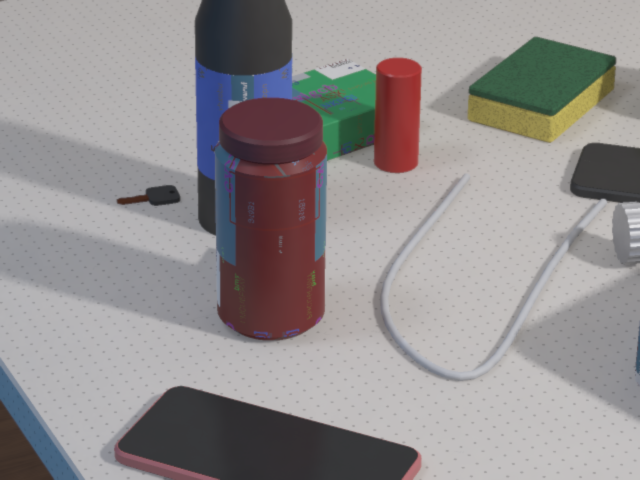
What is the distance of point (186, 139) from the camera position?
151.8cm

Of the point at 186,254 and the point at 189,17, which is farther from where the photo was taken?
the point at 189,17

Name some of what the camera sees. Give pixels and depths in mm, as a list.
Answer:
- jar (270, 218): 1246 mm
- sponge (541, 89): 1531 mm

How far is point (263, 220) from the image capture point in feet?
4.092

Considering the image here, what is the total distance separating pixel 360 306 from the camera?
132.8 centimetres

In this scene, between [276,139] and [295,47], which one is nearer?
[276,139]

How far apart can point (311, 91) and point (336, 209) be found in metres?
0.121

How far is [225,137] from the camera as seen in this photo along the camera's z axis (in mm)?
1240

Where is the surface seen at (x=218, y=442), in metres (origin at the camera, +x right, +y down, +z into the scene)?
(-0.055, 0.109, 1.188)

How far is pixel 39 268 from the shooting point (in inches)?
53.68

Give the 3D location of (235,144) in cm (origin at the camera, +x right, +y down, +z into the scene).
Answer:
(-4.7, -5.3, 123.4)

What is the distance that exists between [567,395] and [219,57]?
29.6 centimetres

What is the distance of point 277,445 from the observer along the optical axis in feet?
3.892

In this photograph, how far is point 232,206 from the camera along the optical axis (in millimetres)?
1252

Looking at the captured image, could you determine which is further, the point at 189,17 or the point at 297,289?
the point at 189,17

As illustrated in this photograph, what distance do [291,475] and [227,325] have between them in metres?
0.157

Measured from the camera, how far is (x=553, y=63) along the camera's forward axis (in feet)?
5.144

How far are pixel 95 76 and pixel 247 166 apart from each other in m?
0.395
